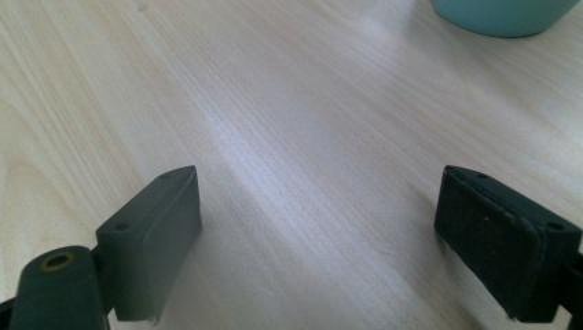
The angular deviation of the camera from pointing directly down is 29 deg.
